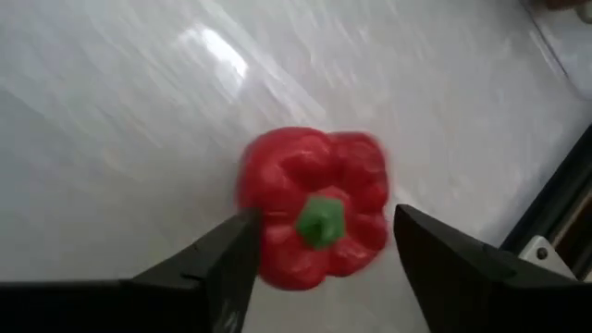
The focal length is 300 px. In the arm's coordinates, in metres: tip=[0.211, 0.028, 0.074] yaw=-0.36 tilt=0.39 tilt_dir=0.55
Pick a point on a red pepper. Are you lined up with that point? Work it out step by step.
Red pepper: at (314, 207)
Going straight down, the gripper lands at: (325, 219)
Gap right in the image: about -0.003 m
Gap up in the image: about 0.003 m
Image right, in the arm's axes = (cos(yaw), sin(yaw)) = (cos(-0.36), sin(-0.36)) = (0.936, -0.352)
Image up, in the arm's axes = (-sin(yaw), cos(yaw)) = (0.352, 0.936)
Move = gap right * image right + gap up * image up = -0.003 * (0.936, -0.352) + 0.003 * (0.352, 0.936) = (-0.002, 0.004) m
Target = tip + move = (0.211, 0.028) + (-0.002, 0.004) = (0.209, 0.032) m
Length of the move = sqrt((-0.002)^2 + 0.004^2) = 0.004 m
Lined up (within 0.02 m)? 0.004 < 0.02, so yes
